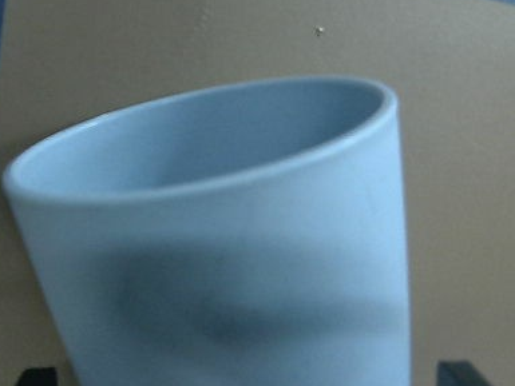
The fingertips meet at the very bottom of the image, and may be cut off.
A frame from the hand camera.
1. What's the left-right and up-down distance between where the gripper is pointing and the cup @ (x=234, y=286)?
[A] 0.2 inches to the left / 1.3 inches up
[B] 0.2 inches to the left / 1.3 inches down
A
2. How far into the scene is the cup @ (x=234, y=286), counting from the camera?
[A] 9.8 inches
[B] 5.1 inches
B
